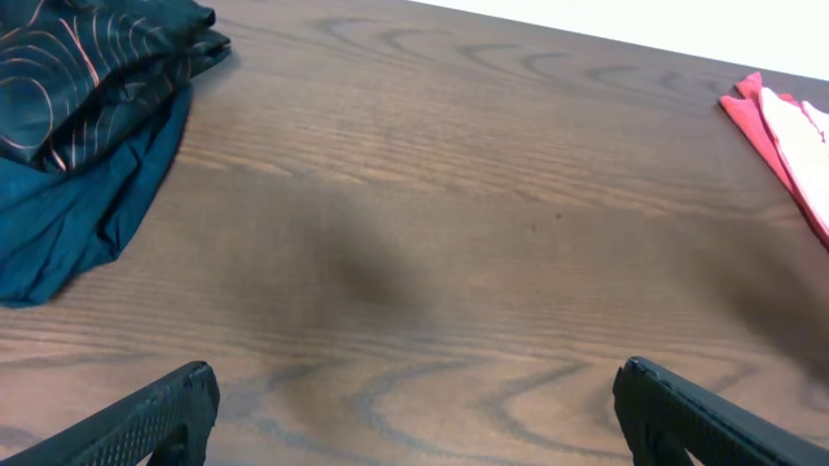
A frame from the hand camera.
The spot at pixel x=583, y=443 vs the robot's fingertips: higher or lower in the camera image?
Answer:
lower
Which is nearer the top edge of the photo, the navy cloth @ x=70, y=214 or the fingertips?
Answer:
the navy cloth @ x=70, y=214
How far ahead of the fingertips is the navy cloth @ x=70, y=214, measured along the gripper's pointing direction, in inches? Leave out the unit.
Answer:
8.7
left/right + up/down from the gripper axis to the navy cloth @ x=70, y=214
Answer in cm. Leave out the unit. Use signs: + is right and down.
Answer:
-26.6, 5.4
